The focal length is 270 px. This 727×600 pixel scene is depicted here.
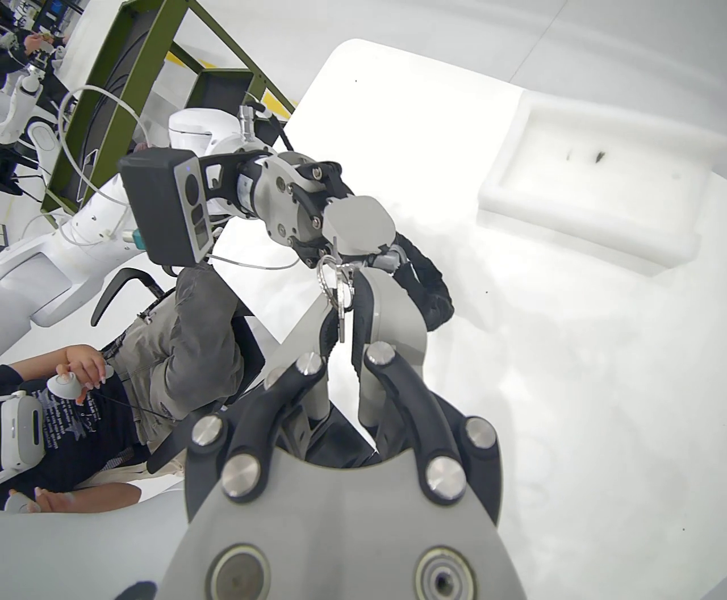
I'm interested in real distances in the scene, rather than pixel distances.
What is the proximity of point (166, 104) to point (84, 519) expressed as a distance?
2440 mm

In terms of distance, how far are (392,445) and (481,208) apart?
0.41 meters

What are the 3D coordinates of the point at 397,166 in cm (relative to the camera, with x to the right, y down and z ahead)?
(7.5, -21.1, 47.8)

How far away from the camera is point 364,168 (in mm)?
505

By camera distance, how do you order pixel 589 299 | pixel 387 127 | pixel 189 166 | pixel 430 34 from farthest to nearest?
1. pixel 430 34
2. pixel 387 127
3. pixel 589 299
4. pixel 189 166

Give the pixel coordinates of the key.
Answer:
(341, 295)

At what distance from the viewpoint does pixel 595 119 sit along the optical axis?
317 millimetres

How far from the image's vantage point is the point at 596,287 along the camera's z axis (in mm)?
339

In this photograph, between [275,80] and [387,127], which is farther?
[275,80]

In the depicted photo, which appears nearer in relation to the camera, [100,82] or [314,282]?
[314,282]

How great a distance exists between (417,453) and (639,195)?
0.46 m

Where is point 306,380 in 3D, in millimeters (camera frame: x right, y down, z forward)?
(-14, 27, 77)

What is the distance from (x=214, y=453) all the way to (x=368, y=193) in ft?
1.59

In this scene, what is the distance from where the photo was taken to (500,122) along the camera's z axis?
0.41m

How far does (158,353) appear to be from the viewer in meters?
0.73

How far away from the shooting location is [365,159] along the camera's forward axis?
507 mm

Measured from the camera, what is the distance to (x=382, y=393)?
0.08m

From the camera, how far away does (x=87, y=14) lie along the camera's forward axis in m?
1.28
